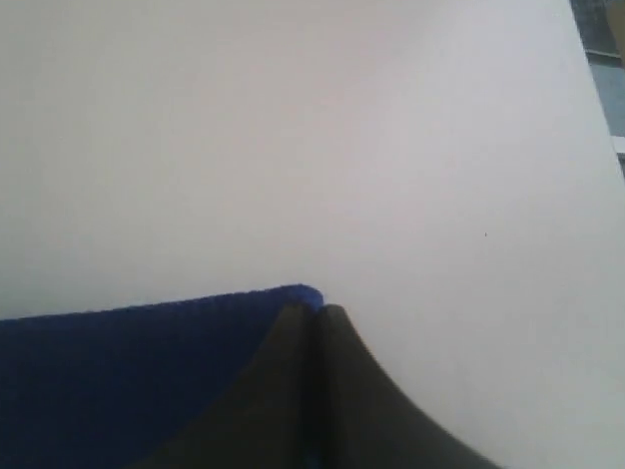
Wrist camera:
the point at 417,376 vs the point at 389,25 nearer camera ... The point at 417,376.
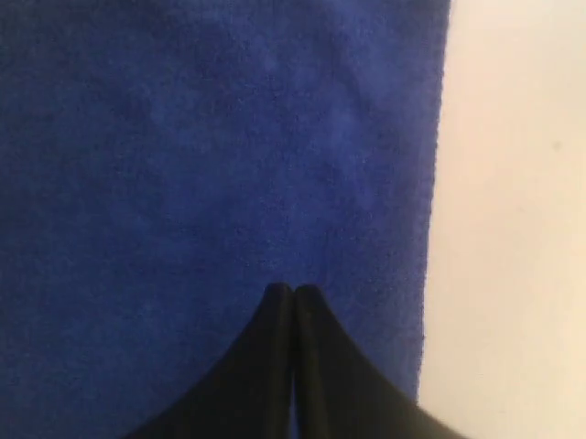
the point at 226,390 vs the point at 136,176 nearer camera ... The point at 226,390.
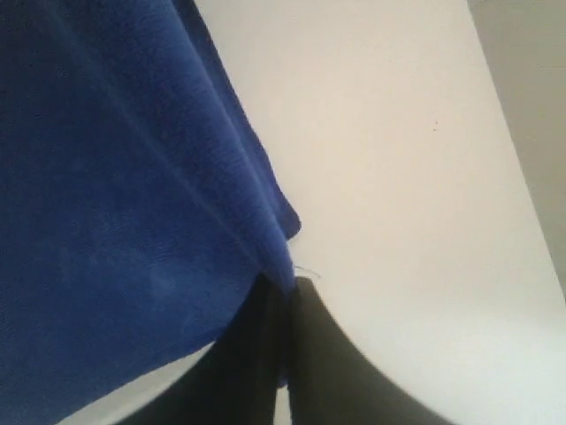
the point at 250,394 vs the point at 269,187 nearer camera ... The point at 250,394.
